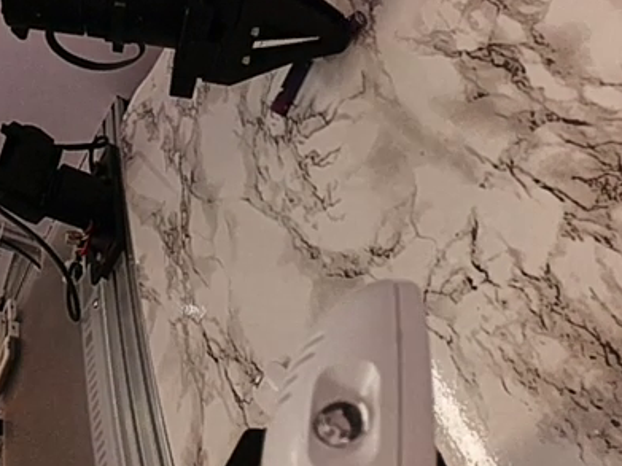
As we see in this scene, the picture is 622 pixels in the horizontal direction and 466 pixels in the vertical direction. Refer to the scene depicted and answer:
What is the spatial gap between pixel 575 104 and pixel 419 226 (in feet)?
0.282

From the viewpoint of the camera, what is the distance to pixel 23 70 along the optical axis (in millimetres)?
671

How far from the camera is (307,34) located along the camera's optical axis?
0.999 ft

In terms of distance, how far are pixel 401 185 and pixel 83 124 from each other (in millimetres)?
640

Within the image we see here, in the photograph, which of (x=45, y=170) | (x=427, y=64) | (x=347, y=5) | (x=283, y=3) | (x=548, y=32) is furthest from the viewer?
(x=45, y=170)

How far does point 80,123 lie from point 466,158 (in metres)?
0.673

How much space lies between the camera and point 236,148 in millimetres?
395

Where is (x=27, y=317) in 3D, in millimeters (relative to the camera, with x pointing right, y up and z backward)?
(-445, -142, -784)

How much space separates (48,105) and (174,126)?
1.080 feet

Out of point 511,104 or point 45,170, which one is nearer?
point 511,104

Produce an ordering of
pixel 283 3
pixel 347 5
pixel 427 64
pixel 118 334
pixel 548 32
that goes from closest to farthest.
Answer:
pixel 548 32 → pixel 427 64 → pixel 283 3 → pixel 347 5 → pixel 118 334

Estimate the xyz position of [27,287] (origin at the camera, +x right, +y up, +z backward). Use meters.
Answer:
(-0.474, -0.100, -0.839)

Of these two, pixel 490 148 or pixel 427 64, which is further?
pixel 427 64

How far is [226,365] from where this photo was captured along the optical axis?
32.3 centimetres

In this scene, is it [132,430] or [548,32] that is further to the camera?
[132,430]

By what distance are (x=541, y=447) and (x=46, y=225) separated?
0.812m

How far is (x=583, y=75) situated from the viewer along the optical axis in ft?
0.628

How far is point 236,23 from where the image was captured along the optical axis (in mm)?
276

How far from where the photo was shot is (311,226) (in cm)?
30.0

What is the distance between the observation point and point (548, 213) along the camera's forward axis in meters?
0.191

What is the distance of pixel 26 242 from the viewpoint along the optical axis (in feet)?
2.649

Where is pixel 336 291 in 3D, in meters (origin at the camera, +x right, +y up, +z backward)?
(0.012, -0.029, -0.269)

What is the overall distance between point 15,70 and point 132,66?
6.80 inches
